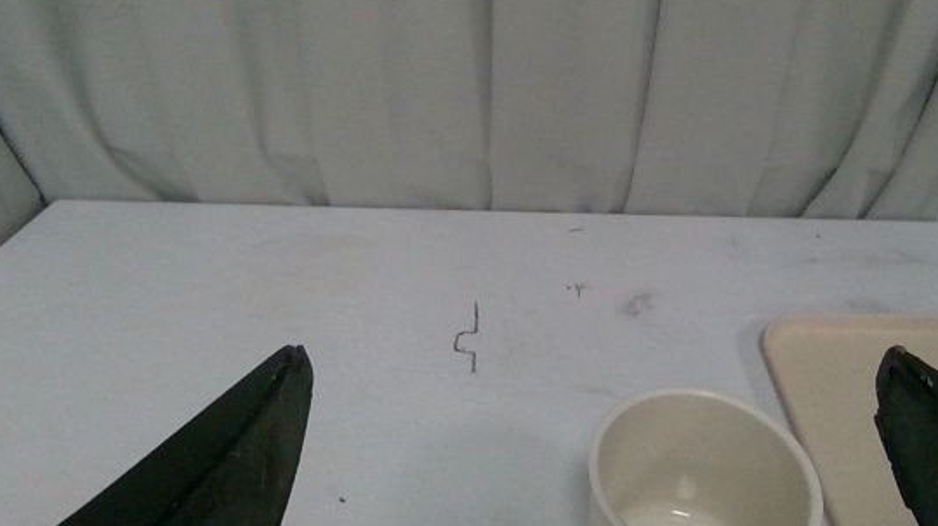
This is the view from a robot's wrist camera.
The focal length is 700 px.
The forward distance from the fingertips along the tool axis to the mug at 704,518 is 15.5 cm.
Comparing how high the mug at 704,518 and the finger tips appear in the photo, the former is lower.
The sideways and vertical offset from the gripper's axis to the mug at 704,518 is 9.0 cm right and 25.4 cm down.
